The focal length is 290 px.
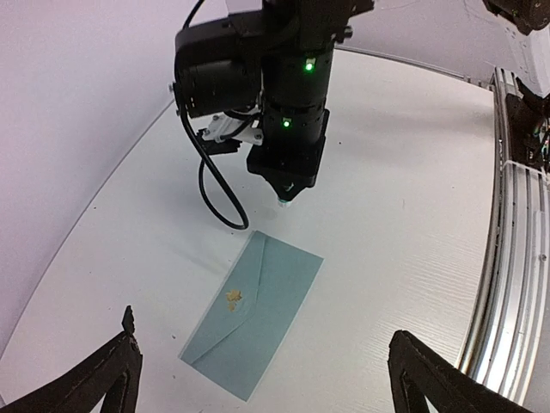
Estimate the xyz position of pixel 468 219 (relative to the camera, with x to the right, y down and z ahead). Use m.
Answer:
(0.311, 0.028, 0.378)

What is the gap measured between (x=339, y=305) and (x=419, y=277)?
119 millimetres

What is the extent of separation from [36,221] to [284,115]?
53.3 cm

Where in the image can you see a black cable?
[220,182]

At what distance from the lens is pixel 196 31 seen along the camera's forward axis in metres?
0.180

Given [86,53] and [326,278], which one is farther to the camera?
[86,53]

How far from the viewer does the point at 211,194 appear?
493 millimetres

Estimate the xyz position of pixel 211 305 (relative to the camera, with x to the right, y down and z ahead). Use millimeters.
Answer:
(-78, 146, 393)

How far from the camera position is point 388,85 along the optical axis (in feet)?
1.828

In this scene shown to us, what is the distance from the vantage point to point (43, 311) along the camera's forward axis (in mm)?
432

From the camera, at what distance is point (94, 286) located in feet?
1.448

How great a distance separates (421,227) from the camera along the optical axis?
1.278ft

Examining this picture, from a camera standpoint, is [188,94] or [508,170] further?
[508,170]

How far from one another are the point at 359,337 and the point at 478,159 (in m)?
0.371

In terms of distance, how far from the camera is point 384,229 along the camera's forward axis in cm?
40.1

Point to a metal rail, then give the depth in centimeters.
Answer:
[516, 257], 31.8 centimeters

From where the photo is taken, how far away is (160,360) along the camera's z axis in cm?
36.0

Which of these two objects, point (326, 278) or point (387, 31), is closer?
point (326, 278)

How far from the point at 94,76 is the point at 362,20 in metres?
0.618
